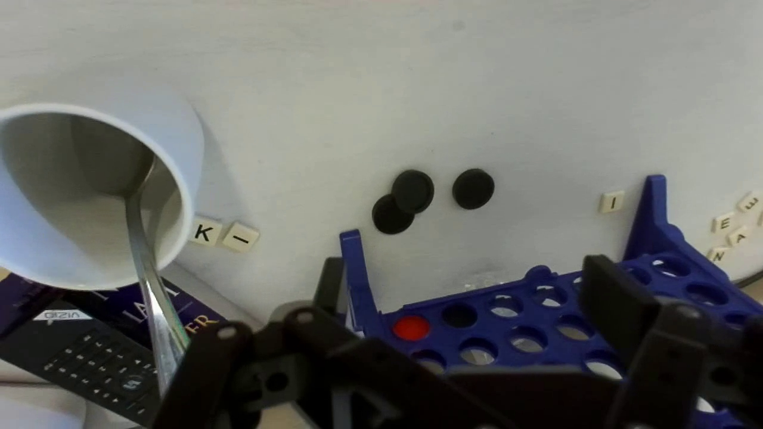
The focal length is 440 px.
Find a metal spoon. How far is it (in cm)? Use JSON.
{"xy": [142, 250], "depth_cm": 19.3}
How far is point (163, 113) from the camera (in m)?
0.21
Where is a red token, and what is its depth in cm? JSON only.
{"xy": [411, 328], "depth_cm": 29.9}
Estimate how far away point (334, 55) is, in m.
0.25
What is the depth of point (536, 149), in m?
0.33
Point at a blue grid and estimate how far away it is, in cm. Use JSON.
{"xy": [444, 336], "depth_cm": 29.0}
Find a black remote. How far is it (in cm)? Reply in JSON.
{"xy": [77, 357], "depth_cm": 25.8}
